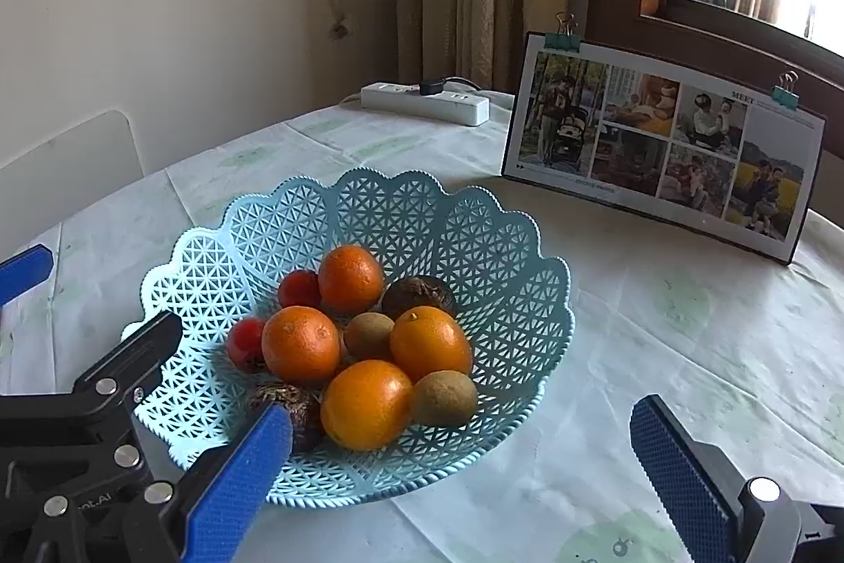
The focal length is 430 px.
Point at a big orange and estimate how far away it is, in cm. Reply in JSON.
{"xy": [367, 403], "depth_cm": 16.2}
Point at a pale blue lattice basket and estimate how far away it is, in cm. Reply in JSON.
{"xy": [221, 275], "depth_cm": 22.6}
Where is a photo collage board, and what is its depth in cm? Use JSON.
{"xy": [677, 144], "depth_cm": 32.3}
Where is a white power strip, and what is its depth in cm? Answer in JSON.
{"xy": [455, 107], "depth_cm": 50.4}
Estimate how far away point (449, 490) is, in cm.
16.8
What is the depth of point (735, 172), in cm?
30.8
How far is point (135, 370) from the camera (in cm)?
10.4
